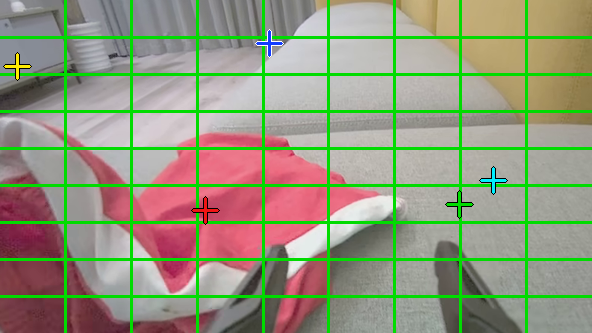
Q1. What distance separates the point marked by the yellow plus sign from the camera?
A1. The camera is 2487 millimetres from the point marked by the yellow plus sign.

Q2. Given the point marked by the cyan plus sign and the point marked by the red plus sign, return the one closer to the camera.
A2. The point marked by the red plus sign sits closer.

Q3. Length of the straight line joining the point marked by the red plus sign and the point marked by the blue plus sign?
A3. Around 3701 millimetres.

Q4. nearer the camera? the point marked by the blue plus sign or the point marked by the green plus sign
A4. The point marked by the green plus sign sits closer.

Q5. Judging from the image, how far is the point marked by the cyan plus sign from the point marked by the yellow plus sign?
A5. It's about 2886 millimetres.

